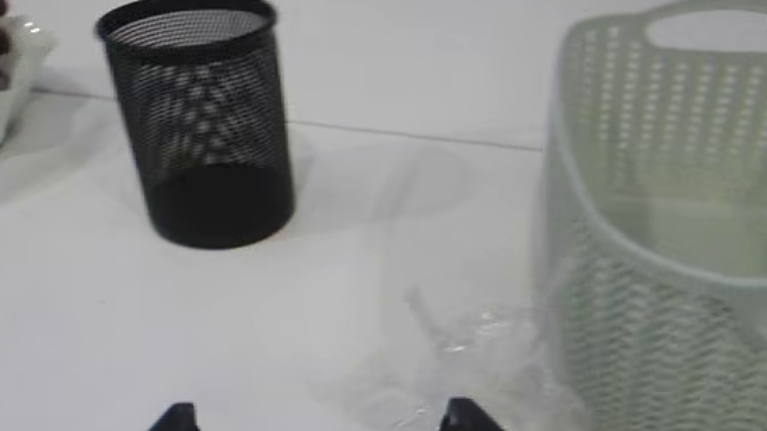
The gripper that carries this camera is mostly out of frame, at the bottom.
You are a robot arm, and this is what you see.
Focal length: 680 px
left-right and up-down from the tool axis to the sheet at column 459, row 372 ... right 0.06 m, down 0.07 m
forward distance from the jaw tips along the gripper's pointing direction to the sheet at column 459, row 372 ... 0.13 m
